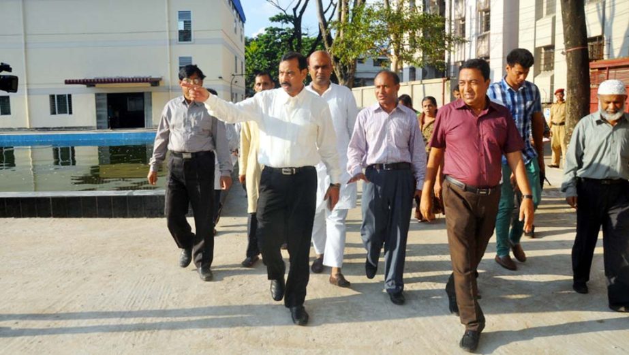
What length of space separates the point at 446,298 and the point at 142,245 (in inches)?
135

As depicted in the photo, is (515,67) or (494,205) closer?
(494,205)

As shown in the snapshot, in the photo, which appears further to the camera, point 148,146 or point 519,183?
point 148,146

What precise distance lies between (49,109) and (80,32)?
5124 mm

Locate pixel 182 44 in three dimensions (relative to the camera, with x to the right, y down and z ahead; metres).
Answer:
(-8.02, -8.10, 32.38)

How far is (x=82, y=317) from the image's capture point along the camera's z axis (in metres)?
3.96

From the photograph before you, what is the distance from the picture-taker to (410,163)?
4.48 meters

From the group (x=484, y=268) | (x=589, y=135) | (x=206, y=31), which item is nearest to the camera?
(x=589, y=135)

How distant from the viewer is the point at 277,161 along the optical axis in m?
3.93

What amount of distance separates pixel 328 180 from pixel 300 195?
1.03 m

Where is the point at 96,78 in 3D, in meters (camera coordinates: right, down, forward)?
(-13.22, -5.99, 32.19)

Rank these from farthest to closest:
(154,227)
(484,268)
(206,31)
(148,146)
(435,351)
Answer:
(206,31) → (148,146) → (154,227) → (484,268) → (435,351)

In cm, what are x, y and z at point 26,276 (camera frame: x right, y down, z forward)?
(-265, 91, 489)

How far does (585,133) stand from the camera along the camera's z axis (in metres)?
4.42

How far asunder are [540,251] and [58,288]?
4791 mm

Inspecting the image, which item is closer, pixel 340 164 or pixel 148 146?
pixel 340 164

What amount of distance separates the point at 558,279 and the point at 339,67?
561 inches

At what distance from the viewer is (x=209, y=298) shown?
4.40 metres

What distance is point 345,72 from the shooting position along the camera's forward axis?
69.6 ft

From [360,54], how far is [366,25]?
3.39ft

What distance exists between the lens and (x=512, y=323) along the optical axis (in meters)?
3.91

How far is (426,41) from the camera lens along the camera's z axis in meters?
18.7

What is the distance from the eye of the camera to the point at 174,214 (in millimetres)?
5031
